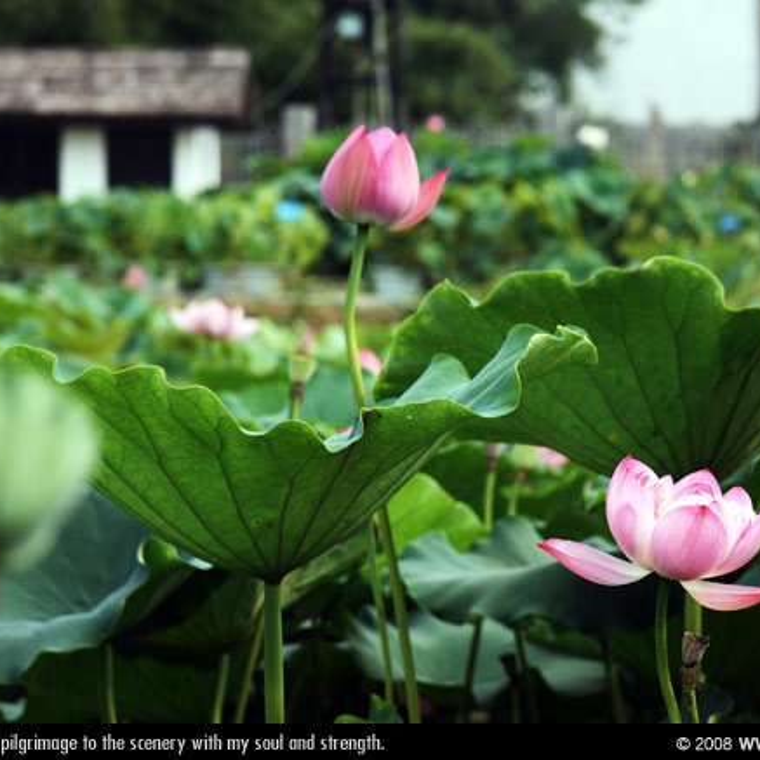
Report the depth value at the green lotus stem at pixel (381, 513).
158.6 cm, roughly.
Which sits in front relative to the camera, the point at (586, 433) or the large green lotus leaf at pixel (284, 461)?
The large green lotus leaf at pixel (284, 461) is closer.
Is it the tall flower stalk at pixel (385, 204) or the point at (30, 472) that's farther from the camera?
Probably the tall flower stalk at pixel (385, 204).
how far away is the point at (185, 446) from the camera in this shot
143.1 cm or so.
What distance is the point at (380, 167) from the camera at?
159.8 cm from the camera.
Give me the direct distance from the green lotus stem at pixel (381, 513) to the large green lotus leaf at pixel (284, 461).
I get 19.0 cm.
